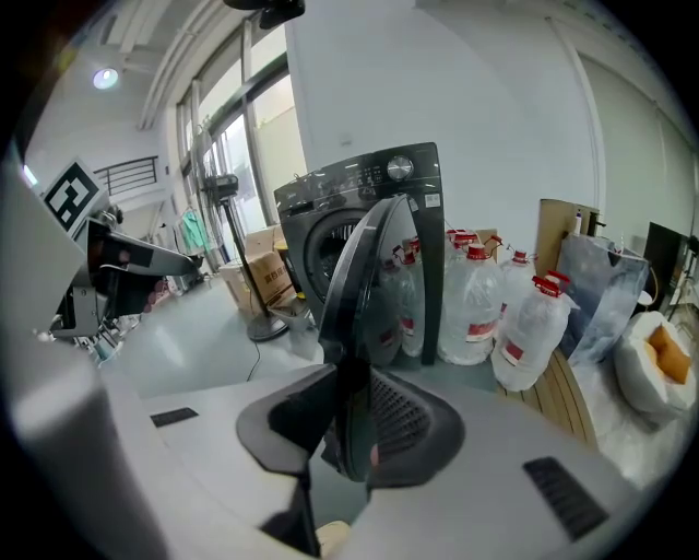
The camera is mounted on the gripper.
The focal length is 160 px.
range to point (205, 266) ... 125.0 in
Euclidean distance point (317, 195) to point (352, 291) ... 20.5 in
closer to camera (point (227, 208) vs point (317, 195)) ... point (317, 195)
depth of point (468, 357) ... 25.1 in
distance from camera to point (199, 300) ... 84.4 in
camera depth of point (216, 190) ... 30.9 in
